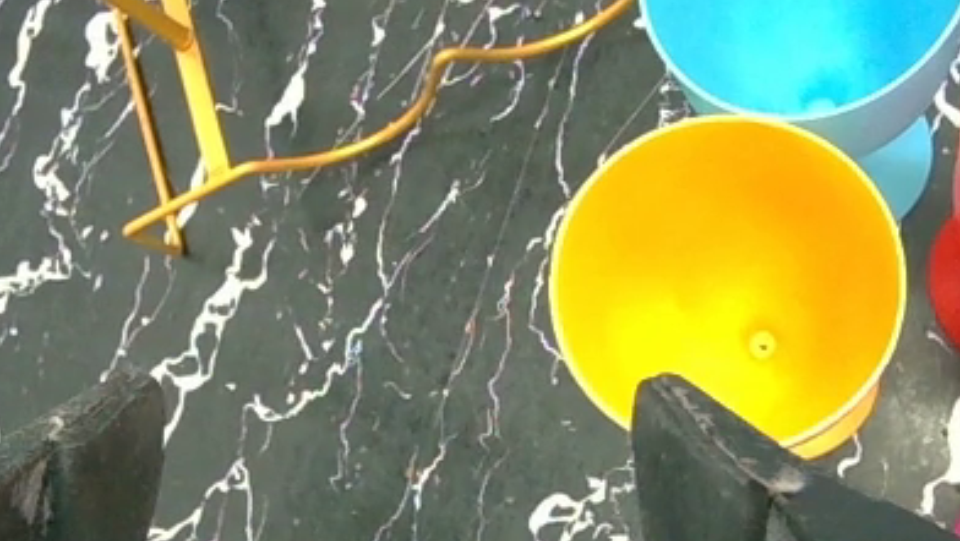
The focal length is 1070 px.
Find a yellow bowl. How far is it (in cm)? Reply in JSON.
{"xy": [731, 260], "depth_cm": 31.6}
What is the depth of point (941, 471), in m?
0.38
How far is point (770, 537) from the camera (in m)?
0.09
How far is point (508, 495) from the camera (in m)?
0.43
